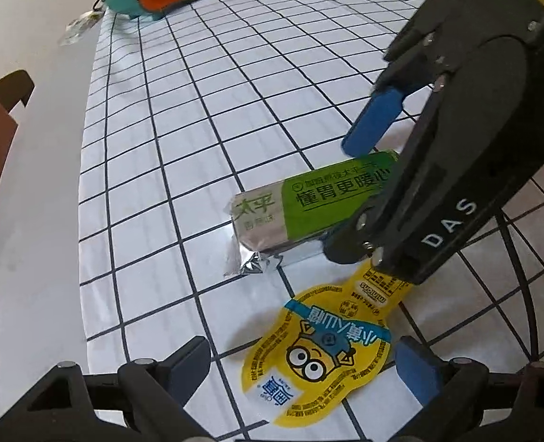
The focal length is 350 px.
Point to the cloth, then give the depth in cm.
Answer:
[213, 84], 32.3 cm

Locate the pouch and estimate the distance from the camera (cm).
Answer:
[322,359], 14.5 cm

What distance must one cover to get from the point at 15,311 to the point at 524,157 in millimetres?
293

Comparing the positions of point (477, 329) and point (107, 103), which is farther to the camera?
point (107, 103)

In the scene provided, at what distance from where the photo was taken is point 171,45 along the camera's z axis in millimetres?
413

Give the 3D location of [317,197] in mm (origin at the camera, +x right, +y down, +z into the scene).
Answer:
(25, -13, 190)

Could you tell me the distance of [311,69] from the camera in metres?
0.316

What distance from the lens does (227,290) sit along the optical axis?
18.7cm

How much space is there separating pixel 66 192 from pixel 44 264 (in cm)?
6.9

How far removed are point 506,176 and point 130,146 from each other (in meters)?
0.277

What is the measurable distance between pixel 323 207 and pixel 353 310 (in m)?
0.057

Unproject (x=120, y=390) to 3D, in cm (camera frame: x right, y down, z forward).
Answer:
(-4.3, 4.5, 8.3)

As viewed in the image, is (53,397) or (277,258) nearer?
(53,397)

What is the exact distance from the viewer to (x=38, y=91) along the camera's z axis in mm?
439

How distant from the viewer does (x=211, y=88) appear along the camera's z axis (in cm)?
31.7

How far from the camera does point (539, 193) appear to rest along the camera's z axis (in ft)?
0.641

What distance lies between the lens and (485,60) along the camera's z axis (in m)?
0.090

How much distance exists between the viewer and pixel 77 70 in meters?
0.439

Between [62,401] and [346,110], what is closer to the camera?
[62,401]
